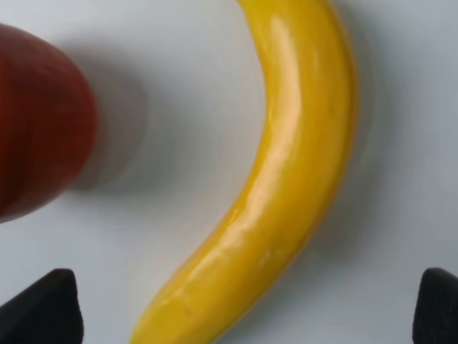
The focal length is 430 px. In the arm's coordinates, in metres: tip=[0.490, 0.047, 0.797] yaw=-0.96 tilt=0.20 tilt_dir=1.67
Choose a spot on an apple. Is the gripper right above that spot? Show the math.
Apple: pixel (36, 122)
Where the gripper would land: (260, 221)
Gap right in the image ~ -0.077 m
Gap up in the image ~ 0.039 m
Image right, in the arm's axes = (cos(yaw), sin(yaw)) = (cos(-0.96), sin(-0.96)) = (0.574, -0.819)
Image up, in the arm's axes = (-sin(yaw), cos(yaw)) = (0.819, 0.574)
Move = gap right * image right + gap up * image up = -0.077 * (0.574, -0.819) + 0.039 * (0.819, 0.574) = (-0.012, 0.085) m
Target = tip + move = (0.490, 0.047) + (-0.012, 0.085) = (0.478, 0.132) m
Length of the move = sqrt((-0.012)**2 + 0.085**2) = 0.086 m
Lined up (within 0.02 m)? 0.086 >= 0.02, so no
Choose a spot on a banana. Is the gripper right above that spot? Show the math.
Banana: pixel (286, 180)
Where the gripper would land: (260, 221)
Gap right in the image ~ 0.009 m
Gap up in the image ~ 0.017 m
Image right, in the arm's axes = (cos(yaw), sin(yaw)) = (cos(-0.96), sin(-0.96)) = (0.574, -0.819)
Image up, in the arm's axes = (-sin(yaw), cos(yaw)) = (0.819, 0.574)
Move = gap right * image right + gap up * image up = 0.009 * (0.574, -0.819) + 0.017 * (0.819, 0.574) = (0.019, 0.002) m
Target = tip + move = (0.490, 0.047) + (0.019, 0.002) = (0.509, 0.049) m
Length of the move = sqrt(0.019**2 + 0.002**2) = 0.019 m
Lined up (within 0.02 m)? 0.019 < 0.02, so yes
